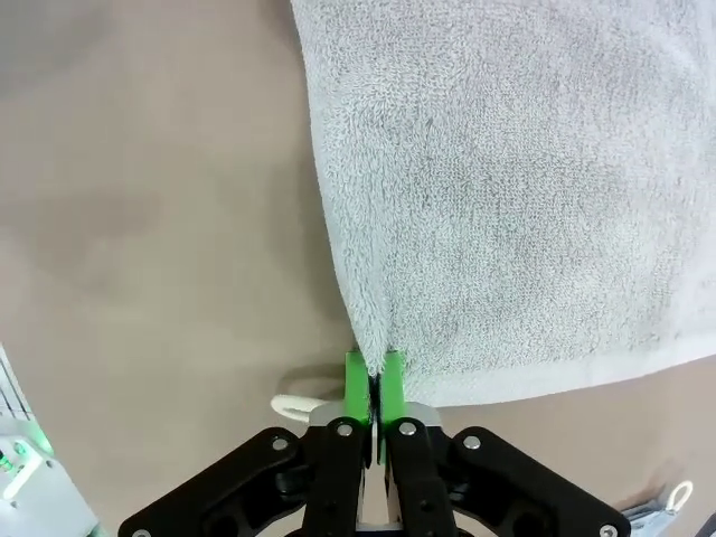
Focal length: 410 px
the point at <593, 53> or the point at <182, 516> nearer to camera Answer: the point at <182, 516>
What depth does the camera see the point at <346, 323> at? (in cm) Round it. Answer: 15 cm
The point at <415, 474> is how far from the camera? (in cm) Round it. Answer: 9 cm
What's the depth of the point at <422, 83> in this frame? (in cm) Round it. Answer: 12 cm
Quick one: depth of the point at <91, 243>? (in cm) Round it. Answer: 14 cm
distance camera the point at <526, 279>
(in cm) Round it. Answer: 15 cm
